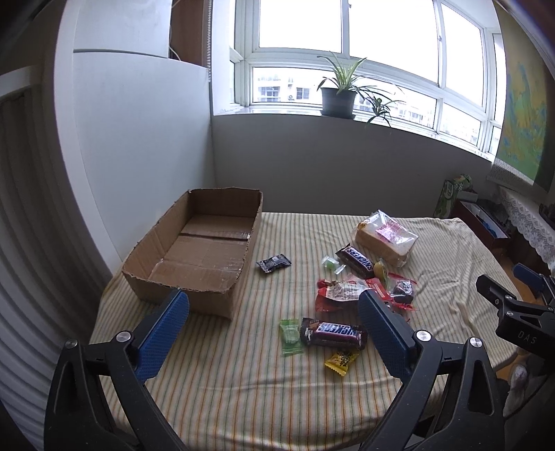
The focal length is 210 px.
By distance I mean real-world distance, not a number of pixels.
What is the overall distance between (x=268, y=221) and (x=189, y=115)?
41.5 centimetres

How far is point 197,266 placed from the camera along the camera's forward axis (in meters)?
0.320

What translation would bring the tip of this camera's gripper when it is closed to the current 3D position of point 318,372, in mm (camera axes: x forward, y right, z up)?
(61, 49, -120)

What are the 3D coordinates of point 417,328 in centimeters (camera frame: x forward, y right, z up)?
(22.2, 19.8, -13.6)

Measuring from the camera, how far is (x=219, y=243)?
0.370m

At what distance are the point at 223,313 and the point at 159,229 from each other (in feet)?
0.618

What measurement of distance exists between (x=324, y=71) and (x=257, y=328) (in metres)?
1.577

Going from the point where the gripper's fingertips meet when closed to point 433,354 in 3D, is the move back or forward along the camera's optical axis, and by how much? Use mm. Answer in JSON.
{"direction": "back", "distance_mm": 81}

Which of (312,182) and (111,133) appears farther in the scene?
(312,182)

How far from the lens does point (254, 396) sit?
0.168m

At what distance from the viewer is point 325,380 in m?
0.183

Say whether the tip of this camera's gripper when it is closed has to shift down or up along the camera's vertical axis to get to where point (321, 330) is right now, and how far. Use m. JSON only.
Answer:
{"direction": "down", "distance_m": 0.079}

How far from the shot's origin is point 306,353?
21.2 centimetres

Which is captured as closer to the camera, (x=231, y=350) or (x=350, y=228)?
(x=231, y=350)

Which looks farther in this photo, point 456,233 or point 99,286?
point 456,233

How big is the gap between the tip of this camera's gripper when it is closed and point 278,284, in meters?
0.179

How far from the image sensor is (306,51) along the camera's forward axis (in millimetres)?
1043

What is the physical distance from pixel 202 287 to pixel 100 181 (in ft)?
0.756

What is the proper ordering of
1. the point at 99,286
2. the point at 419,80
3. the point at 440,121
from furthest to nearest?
the point at 440,121 → the point at 419,80 → the point at 99,286

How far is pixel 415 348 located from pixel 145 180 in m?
0.470

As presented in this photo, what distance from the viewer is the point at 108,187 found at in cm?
26.0

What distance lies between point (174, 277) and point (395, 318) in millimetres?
303

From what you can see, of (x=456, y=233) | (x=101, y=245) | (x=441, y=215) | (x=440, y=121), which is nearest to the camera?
(x=101, y=245)

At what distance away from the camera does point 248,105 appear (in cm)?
127.7

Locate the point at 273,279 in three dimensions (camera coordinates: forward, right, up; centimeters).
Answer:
(31.1, -0.1, -7.3)

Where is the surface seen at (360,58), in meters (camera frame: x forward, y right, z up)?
(1.049, 0.615, 1.217)

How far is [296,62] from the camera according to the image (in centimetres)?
109.6
